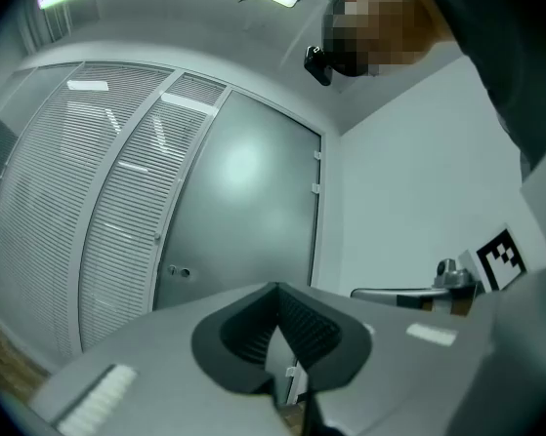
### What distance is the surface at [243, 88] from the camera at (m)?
0.930 m

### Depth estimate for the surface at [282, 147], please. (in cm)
101.0 cm

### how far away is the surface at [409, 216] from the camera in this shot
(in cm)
60.7 cm

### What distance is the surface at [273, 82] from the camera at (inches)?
42.2 in

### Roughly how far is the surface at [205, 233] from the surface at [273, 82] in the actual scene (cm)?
143.3 cm

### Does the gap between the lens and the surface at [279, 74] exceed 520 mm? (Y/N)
Y

